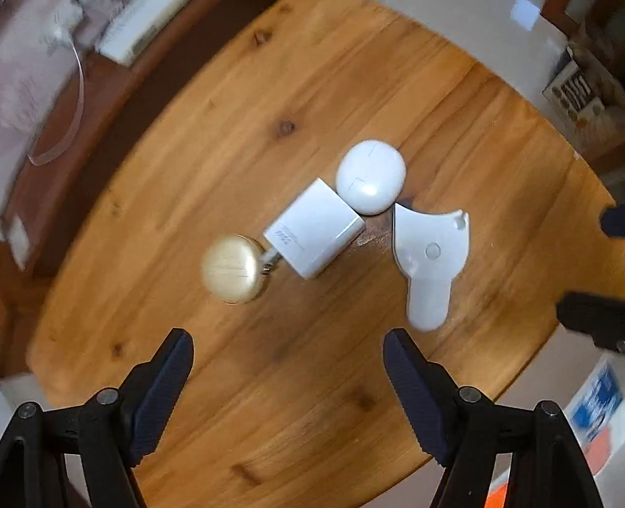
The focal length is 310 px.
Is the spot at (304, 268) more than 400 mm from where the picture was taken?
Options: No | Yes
No

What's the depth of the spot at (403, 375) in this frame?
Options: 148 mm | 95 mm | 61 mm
95 mm

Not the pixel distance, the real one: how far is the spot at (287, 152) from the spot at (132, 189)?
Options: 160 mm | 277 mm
160 mm

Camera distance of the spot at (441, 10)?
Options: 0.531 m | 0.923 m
0.531 m

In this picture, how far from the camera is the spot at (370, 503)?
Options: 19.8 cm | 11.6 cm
19.8 cm

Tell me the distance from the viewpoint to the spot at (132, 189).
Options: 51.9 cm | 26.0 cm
26.0 cm

